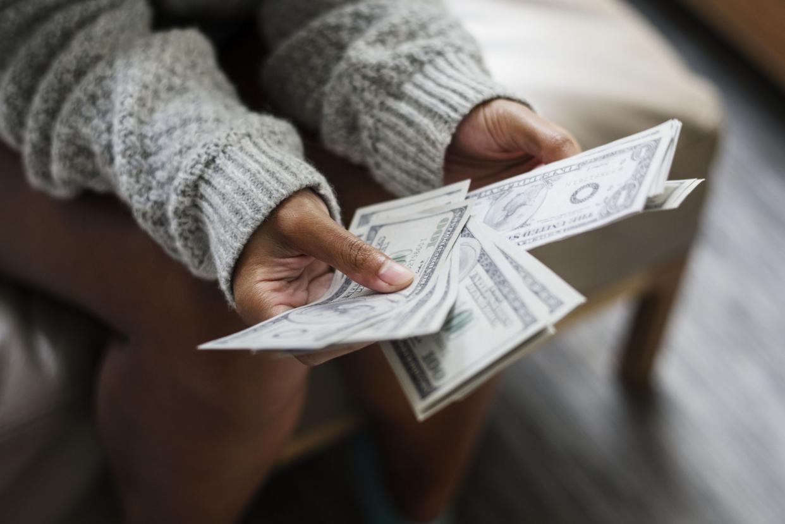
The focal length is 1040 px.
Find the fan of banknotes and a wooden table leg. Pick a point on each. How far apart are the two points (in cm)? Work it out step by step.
Fan of banknotes: at (474, 269), depth ≈ 57.6 cm
Wooden table leg: at (650, 325), depth ≈ 97.9 cm
Gap in the image plane ≈ 20.6 cm
Depth gap = 97.9 − 57.6 = 40.3 cm
Distance = √(gap in the image plane² + depth gap²) = √(20.6² + 40.3²) = 45.3 cm
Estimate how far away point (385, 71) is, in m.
0.663
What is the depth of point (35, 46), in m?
0.682
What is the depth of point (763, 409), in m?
1.006
